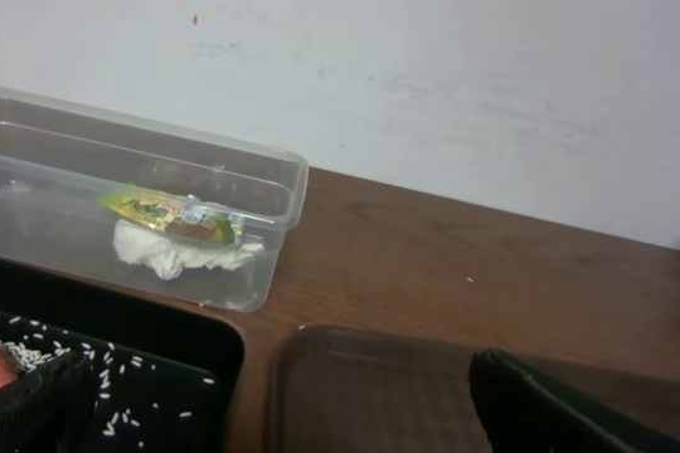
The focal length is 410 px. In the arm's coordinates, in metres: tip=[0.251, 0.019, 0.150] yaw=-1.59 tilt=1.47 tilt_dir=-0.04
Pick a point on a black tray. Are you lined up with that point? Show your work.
Black tray: pixel (200, 340)
Where the gripper would land, going straight down: below the picture
Gap right in the picture ≈ -0.024 m
Gap up in the picture ≈ 0.127 m
Picture right, in the arm's axes = (cos(yaw), sin(yaw)) = (cos(-1.59), sin(-1.59)) = (-0.019, -1.000)
Picture up, in the arm's axes = (-sin(yaw), cos(yaw)) = (1.000, -0.019)
Move = gap right × picture right + gap up × picture up = -0.024 × (-0.019, -1.000) + 0.127 × (1.000, -0.019) = (0.127, 0.022) m
New position = tip + move = (0.251, 0.019) + (0.127, 0.022) = (0.378, 0.041) m
Distance to move = √(0.127² + 0.022²) = 0.129 m
Lined up (within 0.02 m)? 0.129 ≥ 0.02, so no
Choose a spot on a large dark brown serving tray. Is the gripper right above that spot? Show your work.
Large dark brown serving tray: pixel (379, 390)
Where the gripper would land, going straight down: below the picture
Gap right in the picture ≈ 0.106 m
Gap up in the picture ≈ 0.123 m
Picture right, in the arm's axes = (cos(yaw), sin(yaw)) = (cos(-1.59), sin(-1.59)) = (-0.019, -1.000)
Picture up, in the arm's axes = (-sin(yaw), cos(yaw)) = (1.000, -0.019)
Move = gap right × picture right + gap up × picture up = 0.106 × (-0.019, -1.000) + 0.123 × (1.000, -0.019) = (0.121, -0.108) m
New position = tip + move = (0.251, 0.019) + (0.121, -0.108) = (0.372, -0.089) m
Distance to move = √(0.121² + (-0.108)²) = 0.162 m
Lined up (within 0.02 m)? 0.162 ≥ 0.02, so no
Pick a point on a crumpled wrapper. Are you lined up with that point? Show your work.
Crumpled wrapper: pixel (176, 227)
Where the gripper would land, going straight down: below the picture
Gap right in the picture ≈ -0.055 m
Gap up in the picture ≈ 0.180 m
Picture right, in the arm's axes = (cos(yaw), sin(yaw)) = (cos(-1.59), sin(-1.59)) = (-0.019, -1.000)
Picture up, in the arm's axes = (-sin(yaw), cos(yaw)) = (1.000, -0.019)
Move = gap right × picture right + gap up × picture up = -0.055 × (-0.019, -1.000) + 0.180 × (1.000, -0.019) = (0.181, 0.052) m
New position = tip + move = (0.251, 0.019) + (0.181, 0.052) = (0.432, 0.071) m
Distance to move = √(0.181² + 0.052²) = 0.188 m
Lined up (within 0.02 m)? 0.188 ≥ 0.02, so no
